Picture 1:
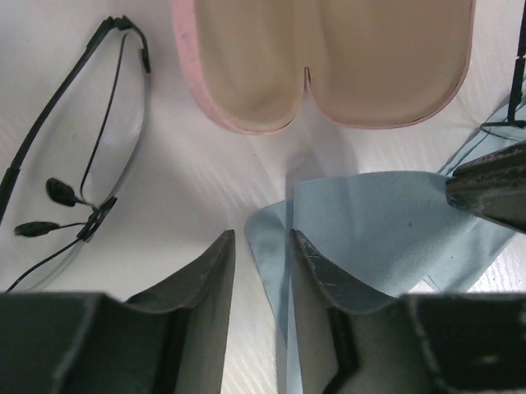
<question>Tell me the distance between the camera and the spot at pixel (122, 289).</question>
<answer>14.6 cm</answer>
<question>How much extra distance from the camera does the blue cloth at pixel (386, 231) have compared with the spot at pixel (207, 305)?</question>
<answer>5.8 cm</answer>
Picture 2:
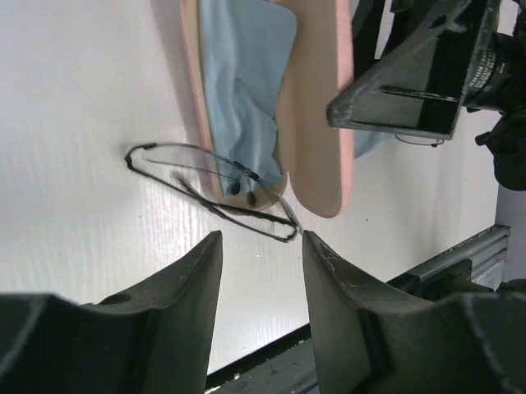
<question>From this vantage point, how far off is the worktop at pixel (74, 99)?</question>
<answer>18.3 cm</answer>
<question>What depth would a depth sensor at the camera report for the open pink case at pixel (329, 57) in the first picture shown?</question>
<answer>13.8 cm</answer>
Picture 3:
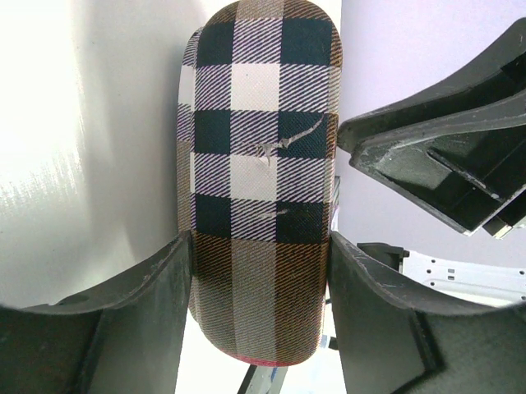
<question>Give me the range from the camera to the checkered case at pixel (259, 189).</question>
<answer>12.6 cm</answer>
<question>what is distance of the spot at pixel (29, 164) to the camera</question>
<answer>9.2 cm</answer>
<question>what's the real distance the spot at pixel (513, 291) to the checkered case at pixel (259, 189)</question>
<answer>50.9 cm</answer>
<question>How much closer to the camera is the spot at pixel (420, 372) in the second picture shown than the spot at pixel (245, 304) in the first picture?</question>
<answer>11.7 cm</answer>
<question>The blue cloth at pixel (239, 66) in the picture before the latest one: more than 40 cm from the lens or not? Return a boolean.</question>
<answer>false</answer>
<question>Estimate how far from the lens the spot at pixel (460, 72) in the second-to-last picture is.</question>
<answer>19.3 cm</answer>
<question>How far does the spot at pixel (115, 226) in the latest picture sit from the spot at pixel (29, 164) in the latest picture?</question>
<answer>4.3 cm</answer>
